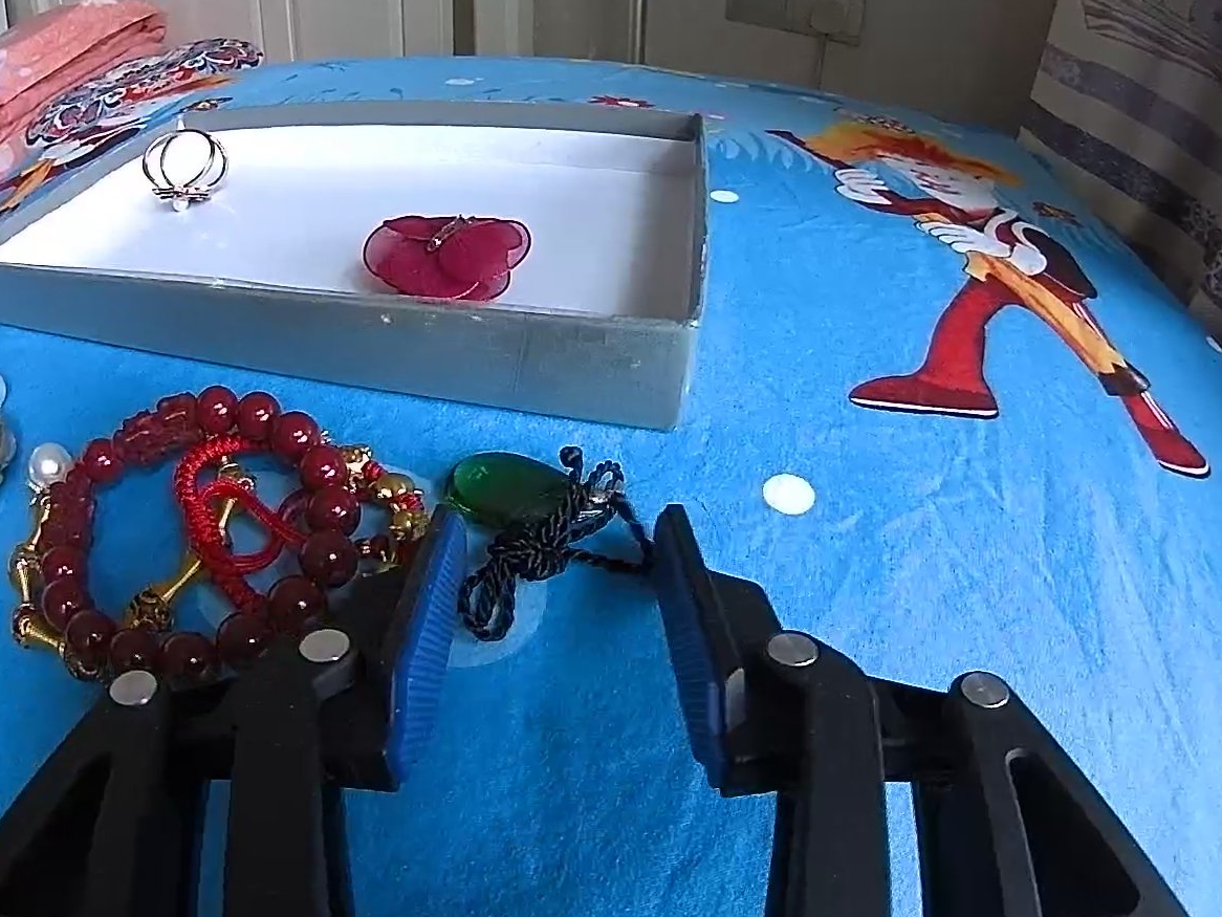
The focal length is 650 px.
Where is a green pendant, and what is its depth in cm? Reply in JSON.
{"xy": [497, 489], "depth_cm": 13.4}
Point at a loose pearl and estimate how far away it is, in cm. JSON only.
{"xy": [51, 463], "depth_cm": 13.0}
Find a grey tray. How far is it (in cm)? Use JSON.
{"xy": [348, 337], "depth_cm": 15.7}
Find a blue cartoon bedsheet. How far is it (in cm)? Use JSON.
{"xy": [924, 568], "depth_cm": 12.3}
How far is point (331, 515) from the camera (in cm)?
12.2
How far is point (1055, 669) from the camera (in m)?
0.098
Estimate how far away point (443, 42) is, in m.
0.840
